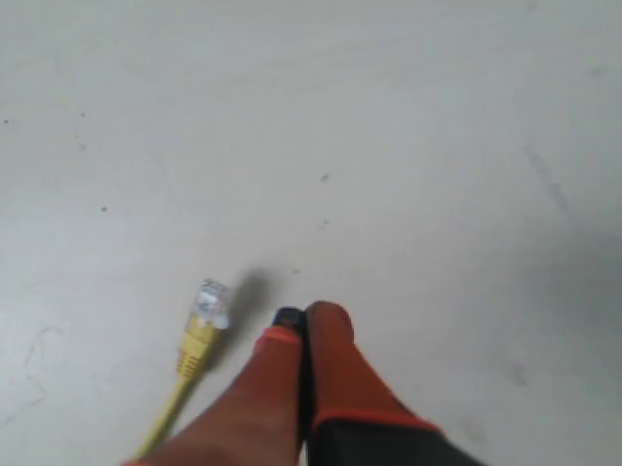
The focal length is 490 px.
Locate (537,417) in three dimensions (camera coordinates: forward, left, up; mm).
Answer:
(183, -81, -66)

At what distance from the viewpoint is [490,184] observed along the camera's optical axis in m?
0.185

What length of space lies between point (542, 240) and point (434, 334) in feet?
0.171

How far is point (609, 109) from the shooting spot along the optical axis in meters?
0.178

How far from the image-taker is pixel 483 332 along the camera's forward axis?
0.185 metres

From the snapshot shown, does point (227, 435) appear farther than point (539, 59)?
No

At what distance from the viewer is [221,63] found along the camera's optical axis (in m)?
0.201

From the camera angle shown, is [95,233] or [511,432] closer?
[511,432]

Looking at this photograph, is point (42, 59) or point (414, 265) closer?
point (414, 265)

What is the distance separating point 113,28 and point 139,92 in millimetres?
31

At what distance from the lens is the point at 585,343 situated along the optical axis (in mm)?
180

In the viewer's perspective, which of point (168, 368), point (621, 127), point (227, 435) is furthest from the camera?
point (168, 368)

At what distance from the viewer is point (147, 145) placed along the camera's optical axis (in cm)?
20.6

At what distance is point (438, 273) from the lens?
0.187 m

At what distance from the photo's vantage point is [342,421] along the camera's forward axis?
72 millimetres

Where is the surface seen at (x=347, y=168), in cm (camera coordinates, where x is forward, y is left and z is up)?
(19.3, -1.4, 2.5)

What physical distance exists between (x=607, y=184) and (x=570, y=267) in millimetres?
32

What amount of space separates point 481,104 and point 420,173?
3.4 centimetres

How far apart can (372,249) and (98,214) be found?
0.115m

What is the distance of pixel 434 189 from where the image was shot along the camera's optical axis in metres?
0.188

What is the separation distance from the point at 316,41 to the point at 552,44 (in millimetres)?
88

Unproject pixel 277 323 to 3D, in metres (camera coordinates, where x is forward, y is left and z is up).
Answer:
(0.105, 0.007, -0.019)

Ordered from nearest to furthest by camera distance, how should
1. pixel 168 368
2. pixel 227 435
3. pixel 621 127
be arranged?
pixel 227 435 < pixel 621 127 < pixel 168 368
